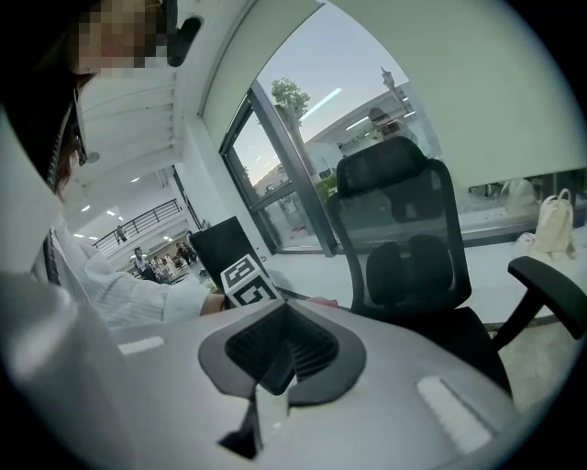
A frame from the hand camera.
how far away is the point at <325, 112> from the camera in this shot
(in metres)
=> 0.724
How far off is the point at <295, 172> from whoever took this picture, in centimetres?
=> 100.9
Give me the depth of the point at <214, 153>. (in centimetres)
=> 150.3
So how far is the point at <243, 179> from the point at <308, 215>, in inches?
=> 39.1
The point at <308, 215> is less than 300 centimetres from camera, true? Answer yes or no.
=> yes
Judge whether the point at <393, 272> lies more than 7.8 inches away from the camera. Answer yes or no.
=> yes
